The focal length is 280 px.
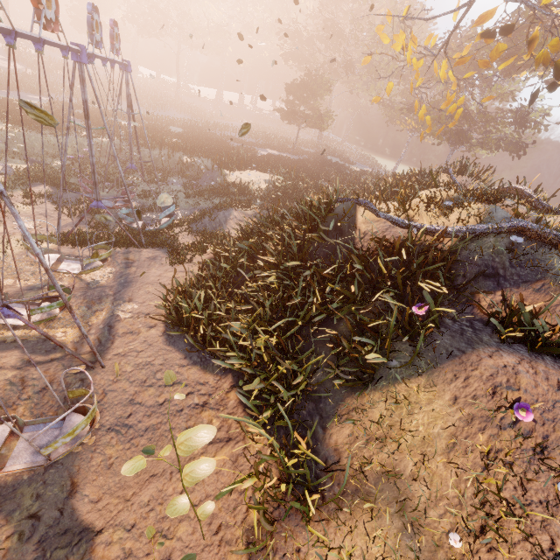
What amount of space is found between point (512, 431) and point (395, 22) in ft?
169

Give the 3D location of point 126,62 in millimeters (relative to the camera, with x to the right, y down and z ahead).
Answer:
(-6860, -9713, 12508)

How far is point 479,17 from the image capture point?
39.2ft

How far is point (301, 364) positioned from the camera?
6.71 meters

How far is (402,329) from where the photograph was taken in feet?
19.9

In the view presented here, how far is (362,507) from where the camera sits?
4523 mm

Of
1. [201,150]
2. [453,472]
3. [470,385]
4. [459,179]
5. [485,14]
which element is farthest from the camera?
[201,150]

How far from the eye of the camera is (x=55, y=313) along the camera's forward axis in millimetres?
7445

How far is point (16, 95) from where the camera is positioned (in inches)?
1140

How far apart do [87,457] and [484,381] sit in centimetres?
738

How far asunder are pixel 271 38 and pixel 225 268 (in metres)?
67.7

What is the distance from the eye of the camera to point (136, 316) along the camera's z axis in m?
8.26

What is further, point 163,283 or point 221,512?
point 163,283

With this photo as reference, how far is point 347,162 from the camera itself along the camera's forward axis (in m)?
41.6

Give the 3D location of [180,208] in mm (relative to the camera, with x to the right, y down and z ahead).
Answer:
(-5692, -4087, 16047)

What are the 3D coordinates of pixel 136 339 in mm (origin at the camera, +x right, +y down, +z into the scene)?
(-3902, 1601, 7590)

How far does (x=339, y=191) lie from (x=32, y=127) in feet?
70.2

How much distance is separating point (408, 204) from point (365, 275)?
3.89m

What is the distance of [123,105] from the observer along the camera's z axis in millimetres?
41812

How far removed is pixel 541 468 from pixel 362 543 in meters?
2.77

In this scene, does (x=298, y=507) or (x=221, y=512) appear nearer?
(x=298, y=507)

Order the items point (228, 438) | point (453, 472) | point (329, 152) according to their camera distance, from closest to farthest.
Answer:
point (453, 472), point (228, 438), point (329, 152)

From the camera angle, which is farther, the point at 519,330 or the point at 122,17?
the point at 122,17
